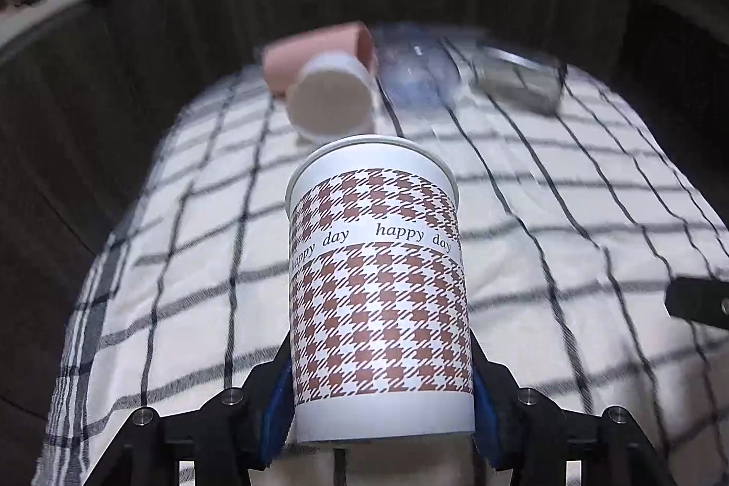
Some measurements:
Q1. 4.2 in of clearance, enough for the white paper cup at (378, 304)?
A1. Yes

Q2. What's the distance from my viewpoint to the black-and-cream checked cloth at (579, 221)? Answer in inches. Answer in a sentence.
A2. The black-and-cream checked cloth at (579, 221) has a depth from the camera of 7.7 in.

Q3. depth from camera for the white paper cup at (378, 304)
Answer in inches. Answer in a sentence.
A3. The white paper cup at (378, 304) lies at roughly 3.2 in from the camera.

